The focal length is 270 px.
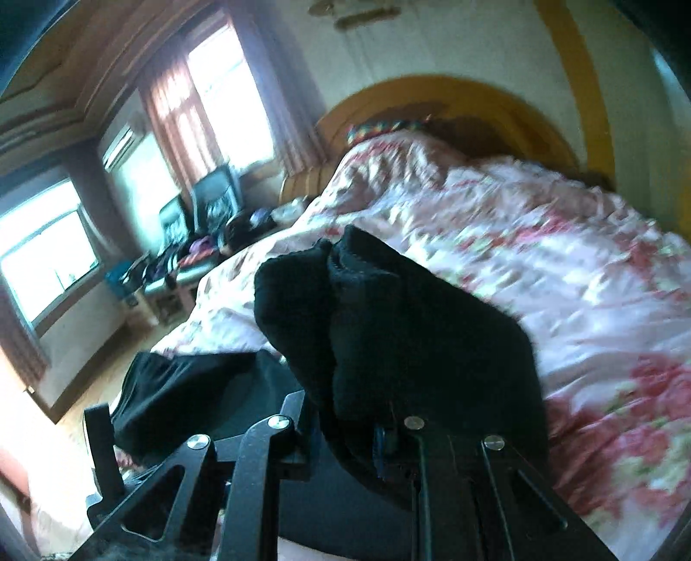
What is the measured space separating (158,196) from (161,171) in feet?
0.981

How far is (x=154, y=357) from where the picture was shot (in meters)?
0.405

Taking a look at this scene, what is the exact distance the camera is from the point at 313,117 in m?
1.565

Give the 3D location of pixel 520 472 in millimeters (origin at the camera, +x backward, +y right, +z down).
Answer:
(-52, 51, 50)

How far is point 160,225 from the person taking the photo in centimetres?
240.8

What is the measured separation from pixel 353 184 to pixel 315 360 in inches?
49.66

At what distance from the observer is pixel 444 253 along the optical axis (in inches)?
19.56

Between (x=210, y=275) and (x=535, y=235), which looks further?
(x=210, y=275)

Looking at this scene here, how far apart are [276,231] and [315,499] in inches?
74.35

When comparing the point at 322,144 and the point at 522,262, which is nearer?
the point at 522,262

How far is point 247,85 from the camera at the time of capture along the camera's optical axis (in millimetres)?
1455

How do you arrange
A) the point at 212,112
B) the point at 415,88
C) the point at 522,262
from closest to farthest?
1. the point at 522,262
2. the point at 415,88
3. the point at 212,112

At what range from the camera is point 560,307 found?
10.93 inches

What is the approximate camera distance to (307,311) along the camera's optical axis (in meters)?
0.088

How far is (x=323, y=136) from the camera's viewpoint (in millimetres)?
1593

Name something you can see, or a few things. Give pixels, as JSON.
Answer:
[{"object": "curtained windows", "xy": [216, 94]}, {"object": "pants", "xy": [389, 310]}]

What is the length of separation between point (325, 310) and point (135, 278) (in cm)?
316.1

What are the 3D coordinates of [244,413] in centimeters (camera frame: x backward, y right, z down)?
(-31.7, -13.2, 15.1)
